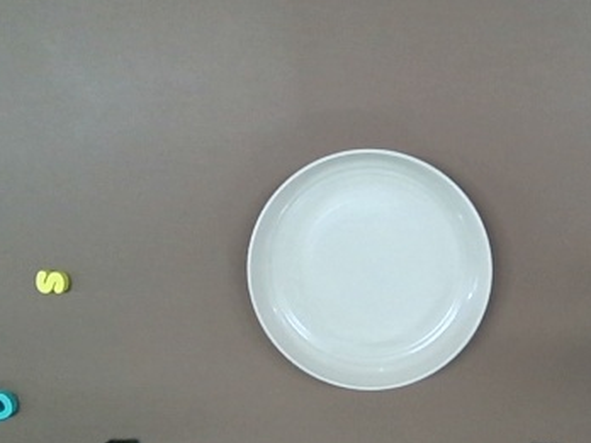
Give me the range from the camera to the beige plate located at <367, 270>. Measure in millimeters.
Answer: Roughly 549 millimeters from the viewpoint.
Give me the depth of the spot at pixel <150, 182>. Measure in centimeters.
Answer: Roughly 57.6 centimeters.
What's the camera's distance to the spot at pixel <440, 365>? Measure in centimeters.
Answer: 53.2 centimeters from the camera.
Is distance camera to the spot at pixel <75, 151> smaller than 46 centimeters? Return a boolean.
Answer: false
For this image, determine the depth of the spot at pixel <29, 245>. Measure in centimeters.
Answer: Estimated at 60.1 centimeters.
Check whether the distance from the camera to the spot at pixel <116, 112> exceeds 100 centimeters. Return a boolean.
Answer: false
